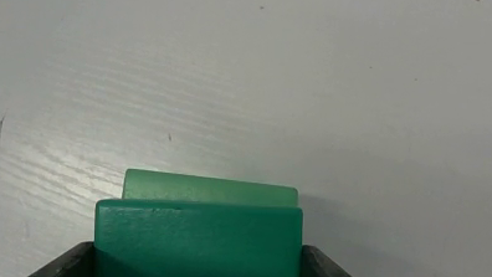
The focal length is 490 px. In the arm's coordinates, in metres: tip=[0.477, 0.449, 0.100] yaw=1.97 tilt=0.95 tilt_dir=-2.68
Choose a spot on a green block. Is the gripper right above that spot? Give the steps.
Green block: at (189, 254)
Spot straight below the gripper: (196, 256)
Gap right in the image ≈ -0.001 m
Gap up in the image ≈ 0.001 m
Image right, in the arm's axes = (cos(yaw), sin(yaw)) = (cos(1.97), sin(1.97)) = (-0.389, 0.921)
Image up, in the arm's axes = (-sin(yaw), cos(yaw)) = (-0.921, -0.389)
Move = gap right × image right + gap up × image up = -0.001 × (-0.389, 0.921) + 0.001 × (-0.921, -0.389) = (-0.001, -0.001) m
New position = tip + move = (0.477, 0.449) + (-0.001, -0.001) = (0.476, 0.448) m
Distance to move = √((-0.001)² + (-0.001)²) = 0.001 m
Lined up (within 0.02 m)? 0.001 < 0.02, so yes
